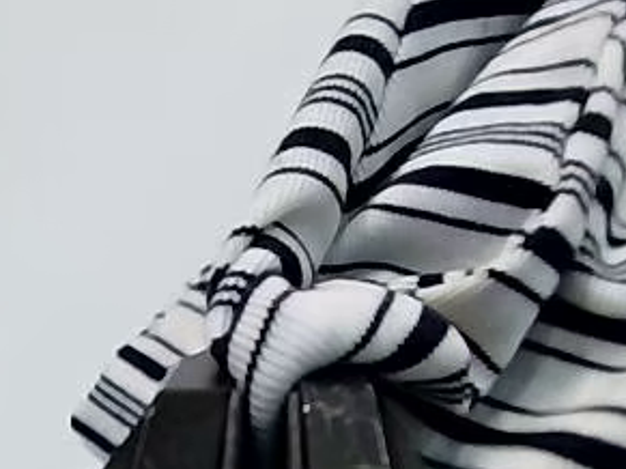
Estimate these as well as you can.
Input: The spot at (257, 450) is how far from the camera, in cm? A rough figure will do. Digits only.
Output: 7
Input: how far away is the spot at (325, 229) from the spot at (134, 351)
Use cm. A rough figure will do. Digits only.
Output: 6
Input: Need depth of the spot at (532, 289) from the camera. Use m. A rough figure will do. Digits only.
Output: 0.10
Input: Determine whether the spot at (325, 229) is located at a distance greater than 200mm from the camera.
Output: No.
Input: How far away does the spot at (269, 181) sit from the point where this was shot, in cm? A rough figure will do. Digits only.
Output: 10
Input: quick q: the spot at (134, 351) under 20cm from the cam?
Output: Yes.
